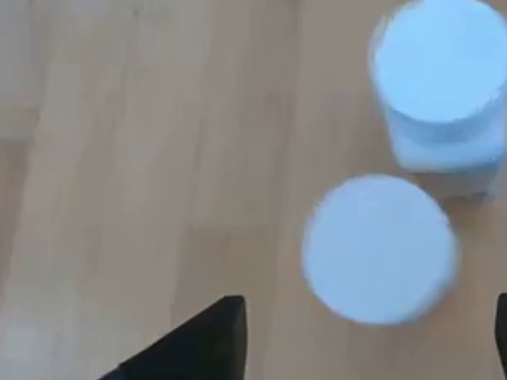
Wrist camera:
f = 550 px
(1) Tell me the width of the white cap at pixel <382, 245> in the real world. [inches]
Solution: Somewhere near 1.8 in.
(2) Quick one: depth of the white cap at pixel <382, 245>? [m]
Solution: Maybe 0.161 m.
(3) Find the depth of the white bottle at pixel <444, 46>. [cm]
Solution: It's about 14.8 cm away.
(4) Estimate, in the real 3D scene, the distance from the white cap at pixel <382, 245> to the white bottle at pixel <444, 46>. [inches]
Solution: Roughly 2.3 in.
